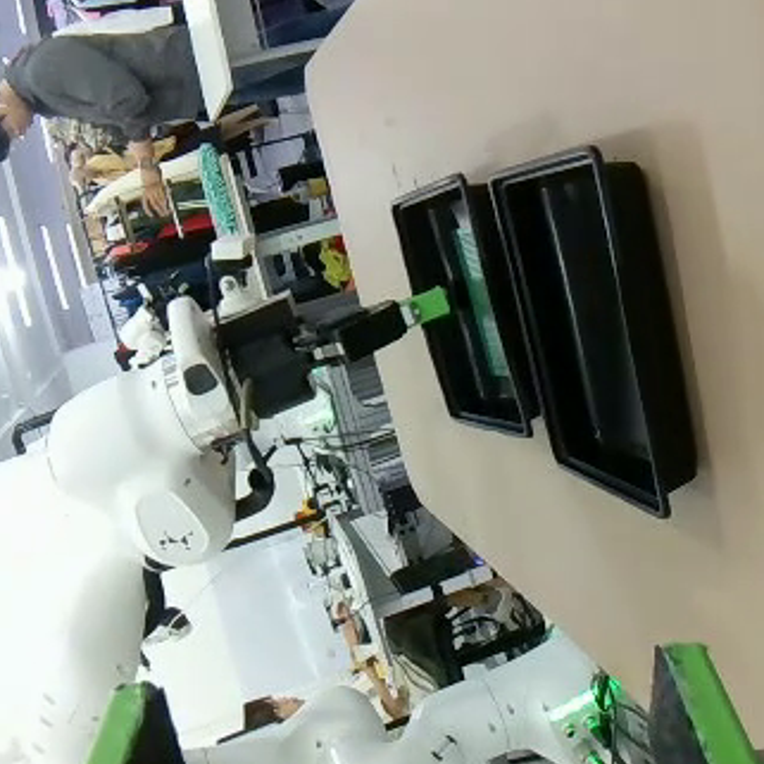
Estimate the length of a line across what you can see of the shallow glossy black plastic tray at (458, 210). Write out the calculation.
Real span: about 19.3 cm
Edges: (436, 183), (498, 430)
Span in the image = sqrt((498 - 436)^2 + (430 - 183)^2) = 255 px
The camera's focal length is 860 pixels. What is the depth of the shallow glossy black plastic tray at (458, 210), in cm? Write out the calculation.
Distance = focal length * real span / span in the image = 860 * 19.3 / 255 = 65.1 cm
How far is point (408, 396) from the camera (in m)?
1.02
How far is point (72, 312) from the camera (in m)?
7.66
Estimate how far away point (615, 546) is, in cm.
58.6
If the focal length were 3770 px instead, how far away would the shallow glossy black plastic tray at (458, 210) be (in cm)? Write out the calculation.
Distance = focal length * real span / span in the image = 3770 * 19.3 / 255 = 285.3 cm
